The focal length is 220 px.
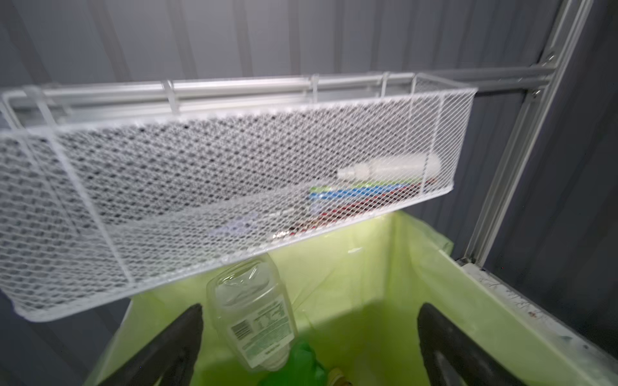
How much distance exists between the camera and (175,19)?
0.641ft

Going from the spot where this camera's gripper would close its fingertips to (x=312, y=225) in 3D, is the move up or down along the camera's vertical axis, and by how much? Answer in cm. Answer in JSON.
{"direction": "up", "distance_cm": 2.4}

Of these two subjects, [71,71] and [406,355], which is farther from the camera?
[406,355]

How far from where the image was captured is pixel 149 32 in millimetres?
192

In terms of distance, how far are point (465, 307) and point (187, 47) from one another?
1.091 feet

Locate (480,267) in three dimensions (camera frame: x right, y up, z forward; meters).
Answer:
(0.475, -0.194, 0.602)

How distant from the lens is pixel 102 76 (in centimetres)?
19.1

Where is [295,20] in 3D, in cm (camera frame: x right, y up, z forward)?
(-1.5, 17.4, 23.4)

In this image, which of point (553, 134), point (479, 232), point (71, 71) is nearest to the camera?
point (71, 71)

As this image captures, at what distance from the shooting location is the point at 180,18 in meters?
0.20

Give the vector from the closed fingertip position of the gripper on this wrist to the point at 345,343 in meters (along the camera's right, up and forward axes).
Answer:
(0.060, -0.178, 0.260)

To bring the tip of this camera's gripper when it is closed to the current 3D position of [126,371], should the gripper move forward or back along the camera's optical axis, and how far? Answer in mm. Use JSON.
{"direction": "back", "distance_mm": 33}

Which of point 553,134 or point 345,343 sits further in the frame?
point 553,134

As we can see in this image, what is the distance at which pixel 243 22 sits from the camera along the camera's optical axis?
8.50 inches

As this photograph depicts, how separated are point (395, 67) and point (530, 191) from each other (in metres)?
0.48

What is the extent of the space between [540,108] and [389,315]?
517 millimetres

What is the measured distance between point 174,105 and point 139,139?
0.10 m

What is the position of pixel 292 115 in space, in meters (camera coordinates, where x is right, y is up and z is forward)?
(-0.011, 0.048, 0.143)

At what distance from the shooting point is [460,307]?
18.7 cm

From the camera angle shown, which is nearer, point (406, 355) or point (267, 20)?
point (267, 20)

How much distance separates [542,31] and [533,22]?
40mm

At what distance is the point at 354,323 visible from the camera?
13.32 inches

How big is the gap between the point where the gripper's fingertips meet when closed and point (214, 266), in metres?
0.10

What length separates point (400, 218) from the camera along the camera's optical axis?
9.96 inches

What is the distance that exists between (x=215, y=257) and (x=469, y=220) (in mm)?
661

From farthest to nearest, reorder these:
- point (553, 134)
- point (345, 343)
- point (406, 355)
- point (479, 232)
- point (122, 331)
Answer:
1. point (479, 232)
2. point (553, 134)
3. point (345, 343)
4. point (406, 355)
5. point (122, 331)

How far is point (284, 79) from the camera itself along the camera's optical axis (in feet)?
0.77
